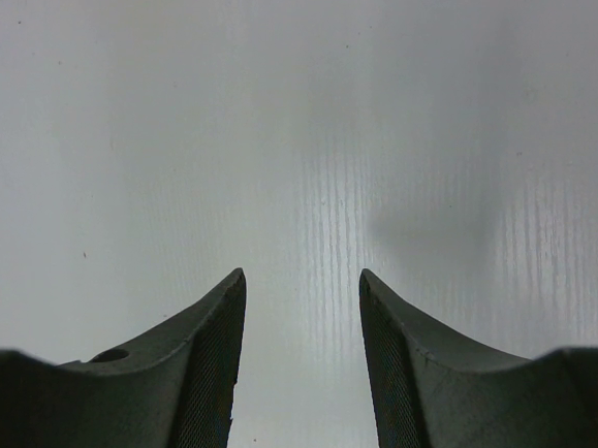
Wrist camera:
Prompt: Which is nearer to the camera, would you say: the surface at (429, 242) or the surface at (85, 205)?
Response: surface at (429, 242)

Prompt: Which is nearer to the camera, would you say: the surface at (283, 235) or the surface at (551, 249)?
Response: surface at (551, 249)

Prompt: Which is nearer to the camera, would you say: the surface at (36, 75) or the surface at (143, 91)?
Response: surface at (143, 91)

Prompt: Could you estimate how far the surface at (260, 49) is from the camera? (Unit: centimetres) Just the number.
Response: 22

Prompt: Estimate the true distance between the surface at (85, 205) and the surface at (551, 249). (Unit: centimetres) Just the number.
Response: 29

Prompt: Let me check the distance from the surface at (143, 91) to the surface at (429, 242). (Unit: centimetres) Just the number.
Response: 20

